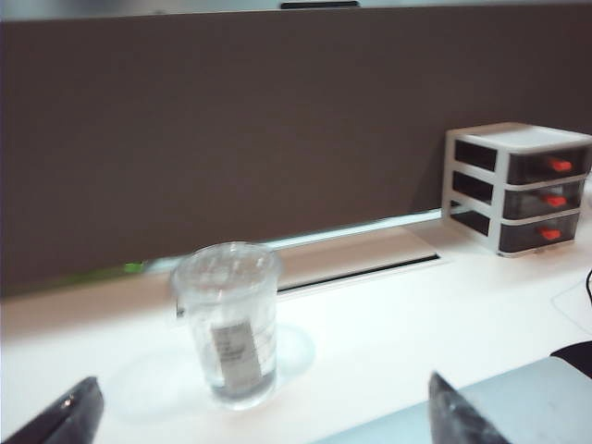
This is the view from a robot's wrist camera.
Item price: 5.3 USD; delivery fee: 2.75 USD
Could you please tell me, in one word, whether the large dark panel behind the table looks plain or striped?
Plain
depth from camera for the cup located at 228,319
33.1 cm
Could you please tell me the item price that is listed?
5.3 USD
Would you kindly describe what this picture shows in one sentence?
A clear plastic cup with a label stands on a white tabletop in front of a dark panel, with a small three-drawer unit to the right and gripper fingertips at the bottom edge.
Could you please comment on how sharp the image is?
The image is somewhat soft, and the gripper fingertips at the bottom are blurry.
